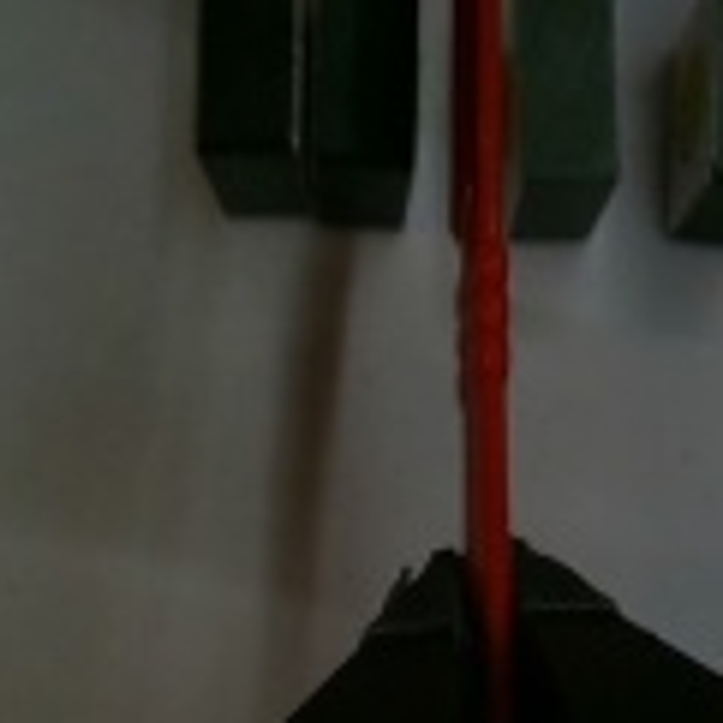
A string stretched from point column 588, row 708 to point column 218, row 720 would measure 6 inches.
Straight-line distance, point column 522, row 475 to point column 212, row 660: 3 inches.
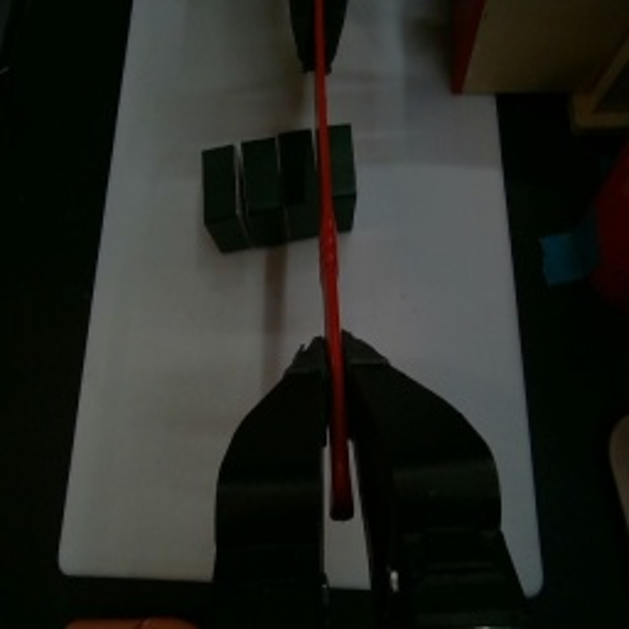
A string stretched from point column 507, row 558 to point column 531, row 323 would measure 7 inches.
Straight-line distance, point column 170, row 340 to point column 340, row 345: 6 inches.
